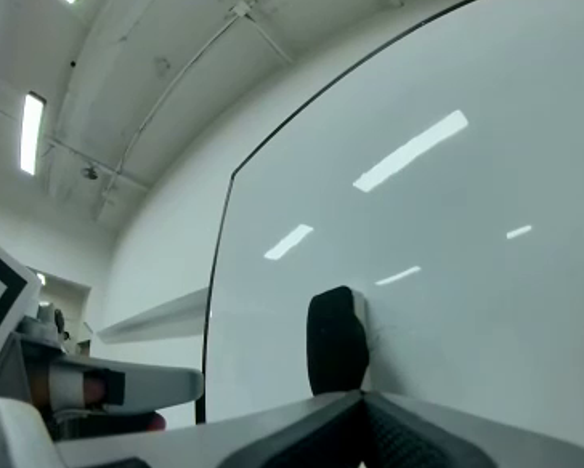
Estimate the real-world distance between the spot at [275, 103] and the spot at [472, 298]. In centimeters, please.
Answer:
154.5 cm
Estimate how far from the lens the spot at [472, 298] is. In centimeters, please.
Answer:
14.8 cm
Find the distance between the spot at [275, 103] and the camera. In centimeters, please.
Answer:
142.6 cm
